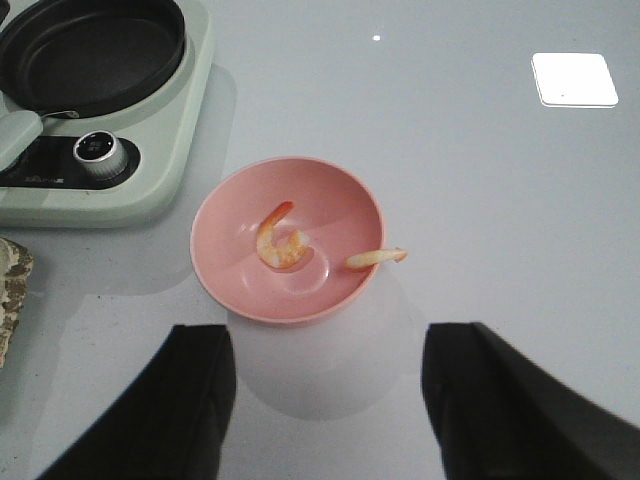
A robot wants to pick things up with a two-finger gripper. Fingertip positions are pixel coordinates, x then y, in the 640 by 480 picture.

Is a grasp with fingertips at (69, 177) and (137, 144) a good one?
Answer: Yes

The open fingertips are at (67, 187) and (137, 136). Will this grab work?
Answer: Yes

